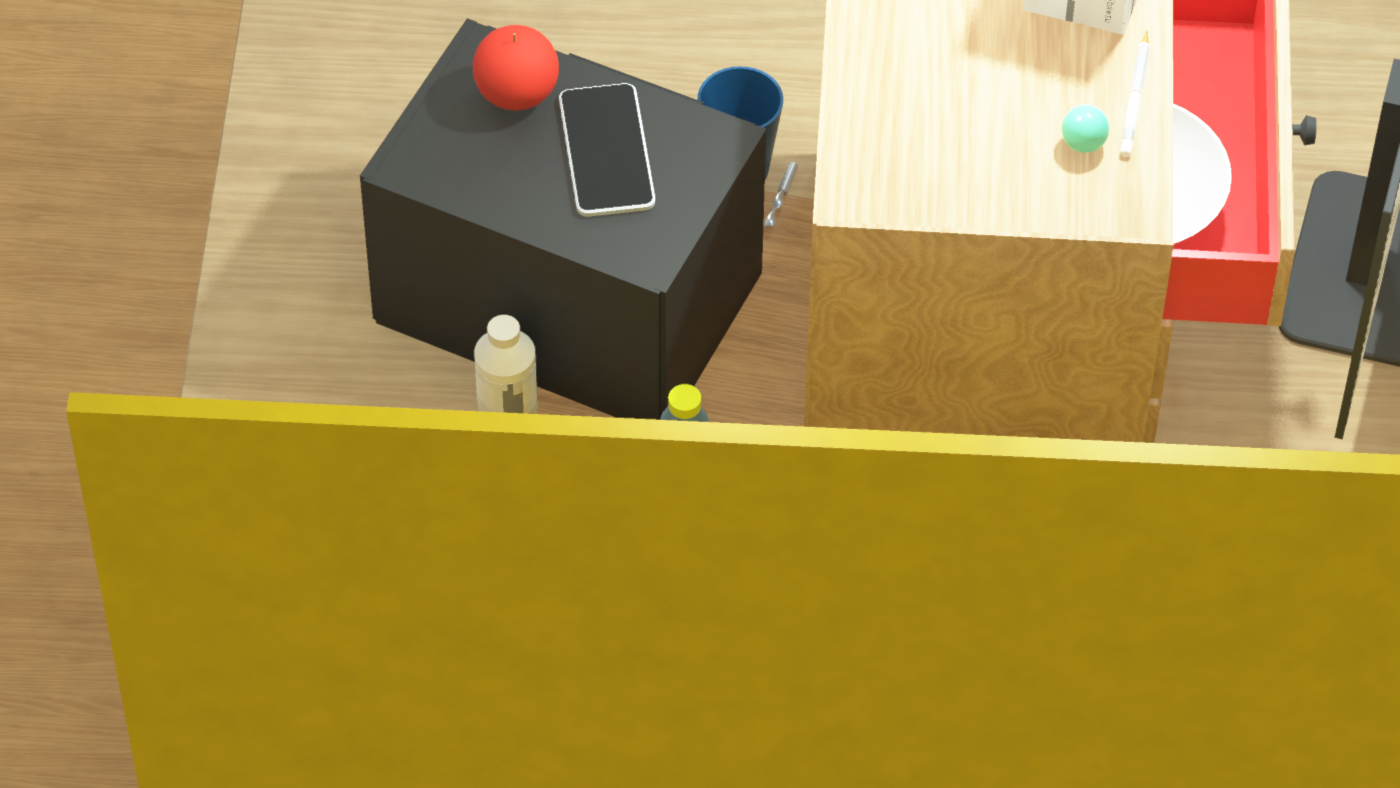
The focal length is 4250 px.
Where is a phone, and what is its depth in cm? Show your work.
Position in the image: (606, 150)
Edge pixels: (568, 156), (644, 143)
Size in pixels = √((644 − 568)² + (156 − 143)²) = 77 px
True size ≈ 7.2 cm
Depth = focal length × true size / size in pixels = 4250 × 7.2 / 77 = 397.4 cm
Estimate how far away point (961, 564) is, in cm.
362.1
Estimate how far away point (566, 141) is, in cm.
396.7
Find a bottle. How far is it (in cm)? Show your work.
Position in the image: (505, 369)
Edge pixels: (475, 366), (535, 363)
Size in pixels = √((535 − 475)² + (366 − 363)²) = 60 px
True size ≈ 5.6 cm
Depth = focal length × true size / size in pixels = 4250 × 5.6 / 60 = 396.7 cm
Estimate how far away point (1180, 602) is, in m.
3.650
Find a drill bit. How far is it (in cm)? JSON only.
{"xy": [781, 193], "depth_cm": 421.0}
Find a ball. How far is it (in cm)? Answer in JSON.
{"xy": [1085, 128], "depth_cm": 375.0}
